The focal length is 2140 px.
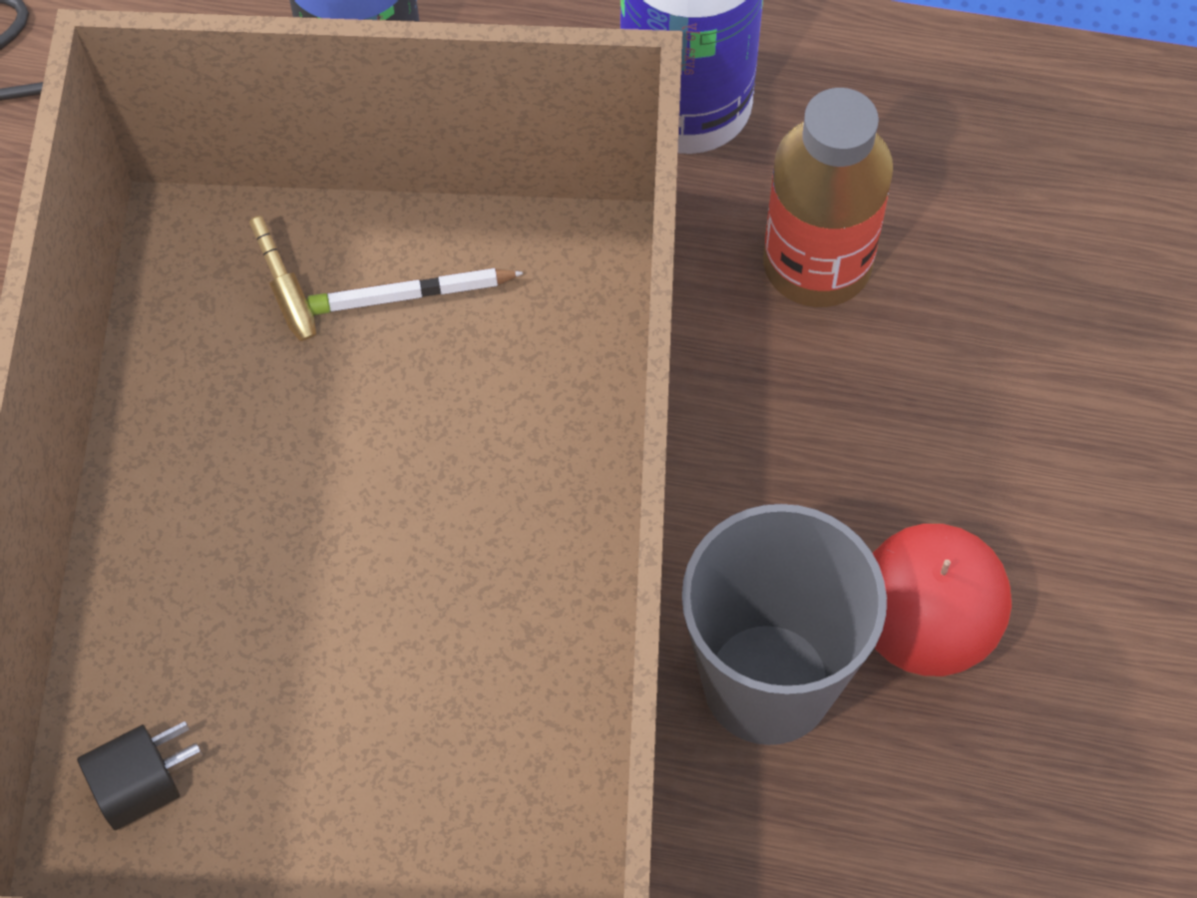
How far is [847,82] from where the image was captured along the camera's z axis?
40.02 inches

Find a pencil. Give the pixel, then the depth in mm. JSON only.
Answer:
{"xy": [408, 290], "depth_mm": 955}

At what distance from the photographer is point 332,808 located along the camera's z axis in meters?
0.859

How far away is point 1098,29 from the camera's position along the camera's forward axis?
186.3cm

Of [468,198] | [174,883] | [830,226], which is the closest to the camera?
[174,883]

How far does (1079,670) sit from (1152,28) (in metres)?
1.116

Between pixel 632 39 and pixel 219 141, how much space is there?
0.661ft

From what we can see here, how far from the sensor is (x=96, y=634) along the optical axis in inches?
35.14

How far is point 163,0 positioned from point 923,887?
0.554 m

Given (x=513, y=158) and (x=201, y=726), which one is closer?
(x=201, y=726)

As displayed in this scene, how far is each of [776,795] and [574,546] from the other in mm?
136

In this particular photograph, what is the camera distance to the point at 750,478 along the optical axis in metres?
0.925

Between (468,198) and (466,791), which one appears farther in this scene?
(468,198)

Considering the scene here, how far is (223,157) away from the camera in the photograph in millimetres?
969

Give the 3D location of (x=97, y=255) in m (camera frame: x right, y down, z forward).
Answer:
(-0.220, -0.085, 0.936)

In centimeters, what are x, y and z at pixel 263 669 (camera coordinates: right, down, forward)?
(-13.9, 9.1, 88.5)

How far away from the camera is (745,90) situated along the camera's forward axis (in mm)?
977

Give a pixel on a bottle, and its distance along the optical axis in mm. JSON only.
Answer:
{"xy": [827, 201], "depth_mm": 889}

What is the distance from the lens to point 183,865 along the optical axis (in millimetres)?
849
